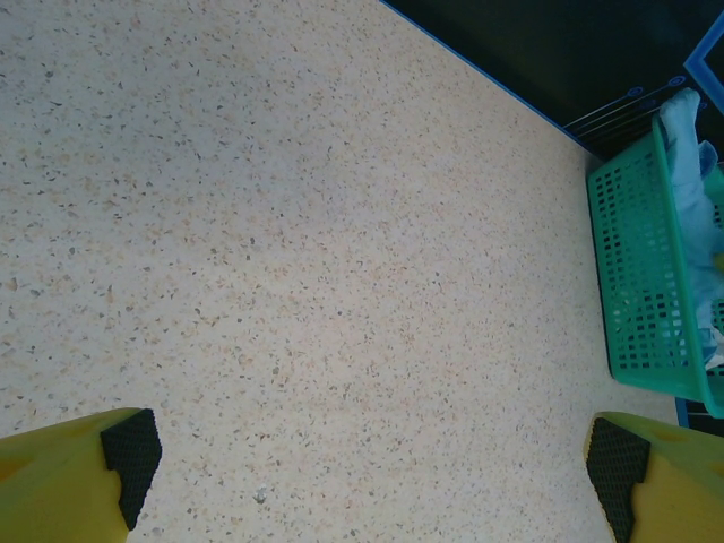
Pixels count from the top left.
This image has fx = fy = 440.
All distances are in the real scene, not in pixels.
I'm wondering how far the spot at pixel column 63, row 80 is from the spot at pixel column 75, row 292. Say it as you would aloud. Twelve centimetres.
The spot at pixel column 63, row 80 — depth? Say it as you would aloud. Twenty-four centimetres.
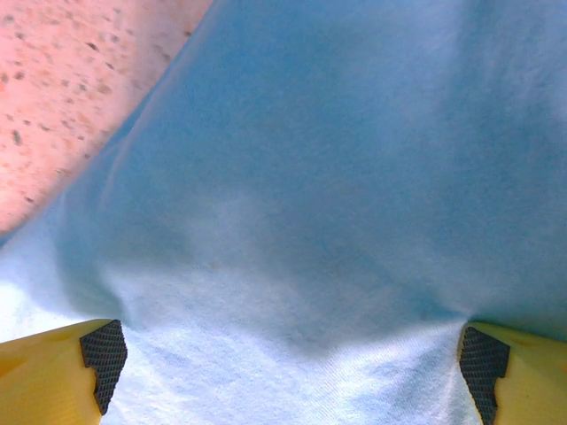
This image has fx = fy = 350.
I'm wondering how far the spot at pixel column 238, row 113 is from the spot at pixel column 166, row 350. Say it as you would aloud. Nine centimetres.
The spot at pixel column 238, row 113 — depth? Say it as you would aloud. Nine centimetres.
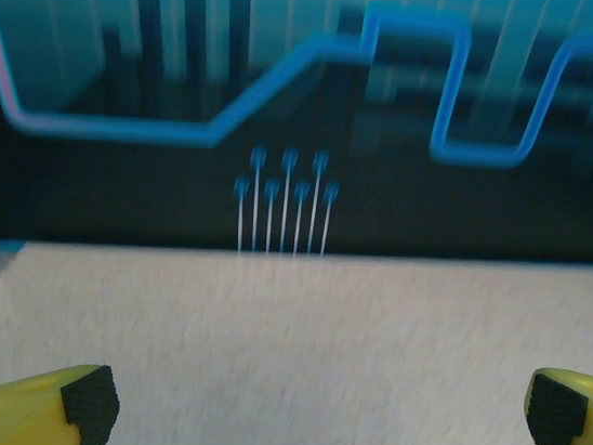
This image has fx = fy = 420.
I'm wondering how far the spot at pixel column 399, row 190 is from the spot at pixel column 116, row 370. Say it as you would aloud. Thirty-seven centimetres.
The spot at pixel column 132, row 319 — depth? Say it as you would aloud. Forty-three centimetres.
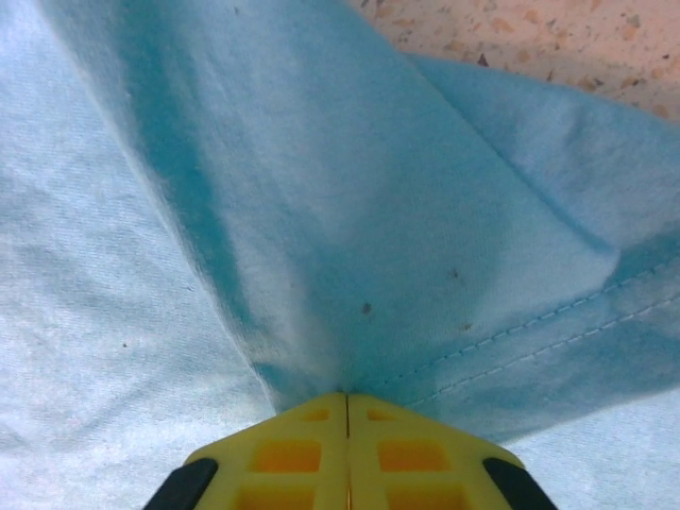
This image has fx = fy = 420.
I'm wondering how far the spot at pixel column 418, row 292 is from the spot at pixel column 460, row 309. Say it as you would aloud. One centimetre.
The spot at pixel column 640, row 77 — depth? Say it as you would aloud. Eight centimetres.
